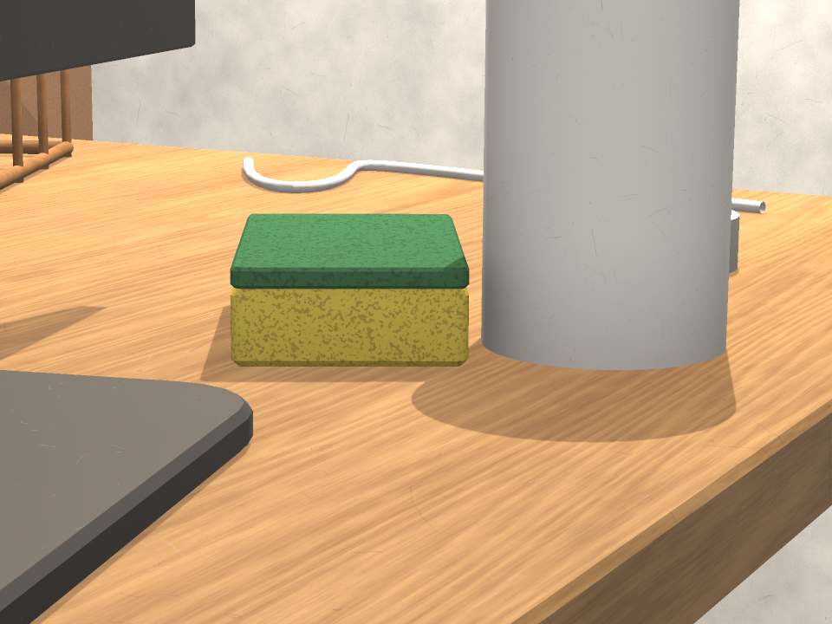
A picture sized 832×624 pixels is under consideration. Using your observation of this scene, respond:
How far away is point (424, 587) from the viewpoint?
365 millimetres

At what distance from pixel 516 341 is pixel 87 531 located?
20.9 centimetres

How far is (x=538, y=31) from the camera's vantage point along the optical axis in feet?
1.744

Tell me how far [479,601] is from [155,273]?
1.138 ft

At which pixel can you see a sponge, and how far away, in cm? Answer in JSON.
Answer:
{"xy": [349, 291], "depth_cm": 53.9}

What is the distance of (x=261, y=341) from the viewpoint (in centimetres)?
53.9

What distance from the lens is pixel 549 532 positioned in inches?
15.69

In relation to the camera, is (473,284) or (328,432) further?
(473,284)

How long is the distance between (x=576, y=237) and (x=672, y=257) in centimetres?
2.7

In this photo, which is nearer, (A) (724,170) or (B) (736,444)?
(B) (736,444)

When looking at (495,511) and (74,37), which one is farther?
(74,37)

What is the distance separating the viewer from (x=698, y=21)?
529 mm

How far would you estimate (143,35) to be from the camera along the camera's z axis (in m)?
0.599

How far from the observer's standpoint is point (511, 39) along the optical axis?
0.539 m

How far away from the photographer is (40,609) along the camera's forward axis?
34.4 cm

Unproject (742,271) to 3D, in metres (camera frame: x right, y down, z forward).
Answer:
(0.115, -0.014, 0.695)

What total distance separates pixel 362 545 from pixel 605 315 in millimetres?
168

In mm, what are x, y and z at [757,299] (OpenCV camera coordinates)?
(112, -4, 644)
